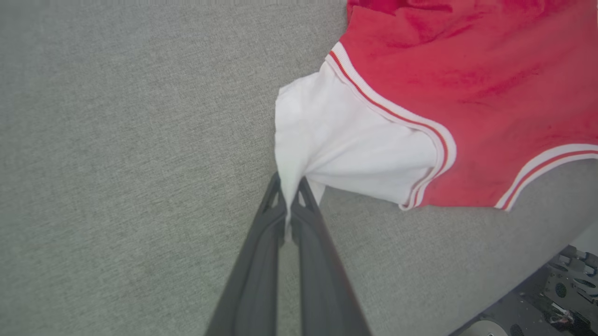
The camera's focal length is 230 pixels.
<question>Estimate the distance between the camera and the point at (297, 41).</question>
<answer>19.2 centimetres</answer>
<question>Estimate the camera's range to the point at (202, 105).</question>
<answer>17.1 centimetres</answer>
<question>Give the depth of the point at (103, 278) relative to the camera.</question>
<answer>14.1 centimetres</answer>
